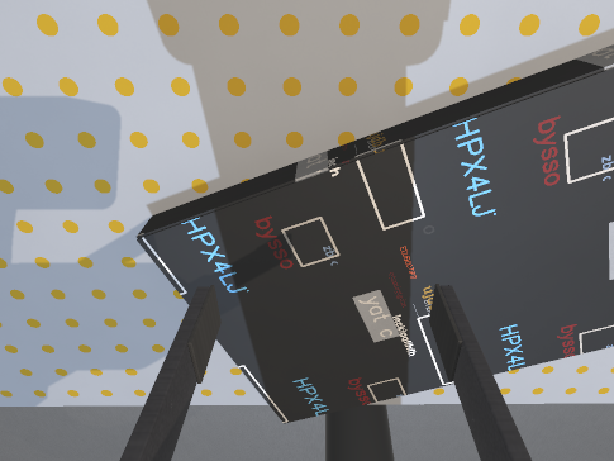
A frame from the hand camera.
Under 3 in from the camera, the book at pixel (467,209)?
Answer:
No
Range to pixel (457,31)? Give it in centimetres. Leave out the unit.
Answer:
13.1
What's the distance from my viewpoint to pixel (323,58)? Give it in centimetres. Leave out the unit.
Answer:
13.9
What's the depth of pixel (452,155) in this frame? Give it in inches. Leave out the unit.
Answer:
5.5
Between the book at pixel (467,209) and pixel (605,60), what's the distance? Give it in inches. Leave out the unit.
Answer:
2.8
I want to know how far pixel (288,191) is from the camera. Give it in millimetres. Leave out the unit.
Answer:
152
